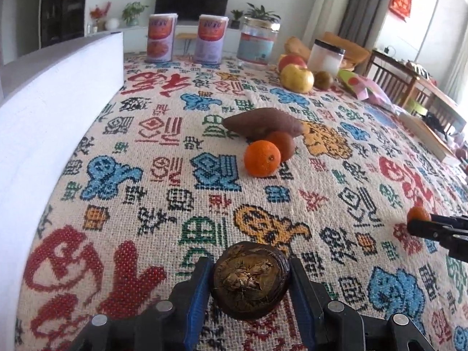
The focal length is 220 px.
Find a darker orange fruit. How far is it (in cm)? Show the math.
Position in the image: (283, 144)
Edge pixels: (274, 131), (292, 156)
Size in pixels = sqrt((292 - 274)^2 + (156 - 131)^2) = 31 px
Physical size ≈ 3.0 cm
Depth = focal length * physical size / size in pixels = 220 * 3.0 / 31 = 21.3 cm
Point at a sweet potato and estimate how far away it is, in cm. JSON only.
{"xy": [262, 122], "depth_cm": 22.3}
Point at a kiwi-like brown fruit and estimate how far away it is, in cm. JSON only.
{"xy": [324, 79], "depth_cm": 44.2}
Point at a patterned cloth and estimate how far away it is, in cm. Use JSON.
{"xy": [164, 198], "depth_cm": 17.0}
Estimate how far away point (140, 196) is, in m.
0.17
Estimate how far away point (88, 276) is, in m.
0.12
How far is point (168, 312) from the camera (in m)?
0.07
